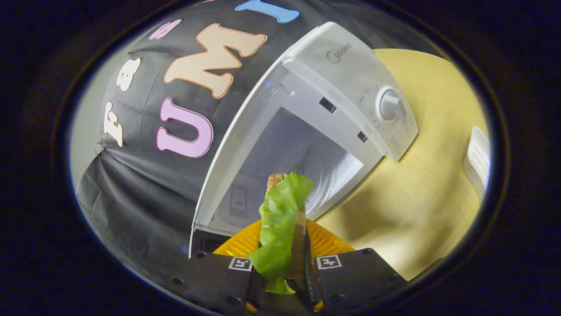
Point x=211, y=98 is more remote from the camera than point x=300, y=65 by 16.6 inches.
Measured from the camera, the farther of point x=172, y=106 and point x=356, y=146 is point x=172, y=106.
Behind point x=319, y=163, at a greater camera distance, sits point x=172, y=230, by 11.6 inches.
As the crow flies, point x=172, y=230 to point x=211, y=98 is 35.2 inches.
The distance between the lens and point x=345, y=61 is 3.4 inches.
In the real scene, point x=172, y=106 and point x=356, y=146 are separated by 29.0 inches, point to point.
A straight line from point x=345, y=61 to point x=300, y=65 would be 1.8 inches long.
